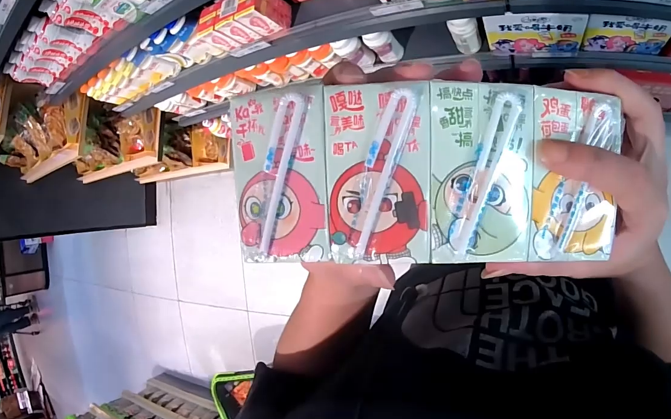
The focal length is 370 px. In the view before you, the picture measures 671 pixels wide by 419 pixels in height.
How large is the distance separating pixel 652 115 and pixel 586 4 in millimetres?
559

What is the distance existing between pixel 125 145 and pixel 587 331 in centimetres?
153.3

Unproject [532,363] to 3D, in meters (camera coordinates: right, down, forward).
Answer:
(0.129, 0.103, 0.208)

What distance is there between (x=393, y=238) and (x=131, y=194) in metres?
2.161

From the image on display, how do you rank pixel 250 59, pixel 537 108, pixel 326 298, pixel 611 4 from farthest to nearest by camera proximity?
pixel 250 59
pixel 611 4
pixel 326 298
pixel 537 108

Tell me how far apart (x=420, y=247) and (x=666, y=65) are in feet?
3.204

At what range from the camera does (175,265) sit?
191.8 cm

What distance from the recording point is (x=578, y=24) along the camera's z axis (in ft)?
1.878

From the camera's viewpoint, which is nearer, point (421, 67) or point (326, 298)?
point (421, 67)

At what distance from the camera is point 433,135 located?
166mm

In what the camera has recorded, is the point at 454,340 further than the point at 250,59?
No

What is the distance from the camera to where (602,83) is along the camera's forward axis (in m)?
0.144

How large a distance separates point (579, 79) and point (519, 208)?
7.6 centimetres

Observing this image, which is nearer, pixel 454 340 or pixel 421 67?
pixel 421 67

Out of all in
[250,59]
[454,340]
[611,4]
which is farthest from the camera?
[250,59]

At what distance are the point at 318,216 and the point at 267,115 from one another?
56mm

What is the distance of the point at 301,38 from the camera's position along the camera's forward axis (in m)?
0.762

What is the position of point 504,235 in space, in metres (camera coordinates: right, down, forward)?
(0.080, 0.012, 0.164)

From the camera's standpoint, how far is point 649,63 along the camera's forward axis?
0.639m

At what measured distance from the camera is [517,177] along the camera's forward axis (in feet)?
0.522

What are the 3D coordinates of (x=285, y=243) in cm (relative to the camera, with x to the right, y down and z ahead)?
(-2.5, 1.7, 18.6)

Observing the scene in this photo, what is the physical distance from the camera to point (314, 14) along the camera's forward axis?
0.705 metres

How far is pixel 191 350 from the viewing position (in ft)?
6.271
